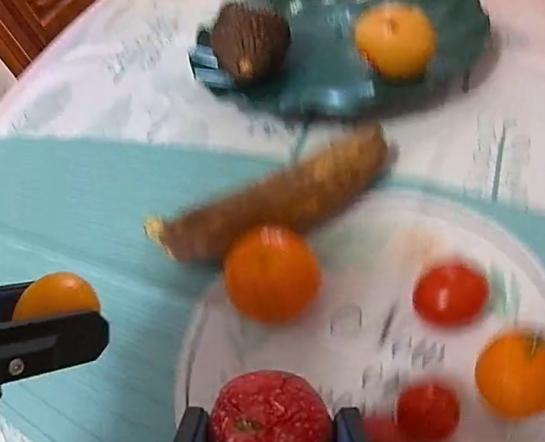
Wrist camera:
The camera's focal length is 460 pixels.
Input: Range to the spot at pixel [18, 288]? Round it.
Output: 0.15 meters.
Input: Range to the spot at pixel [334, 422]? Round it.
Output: 0.11 meters.
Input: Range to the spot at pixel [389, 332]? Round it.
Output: 0.21 meters.
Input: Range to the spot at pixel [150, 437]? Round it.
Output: 0.21 meters.
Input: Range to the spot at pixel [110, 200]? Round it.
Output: 0.32 meters.
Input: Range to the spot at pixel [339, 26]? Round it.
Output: 0.36 meters.
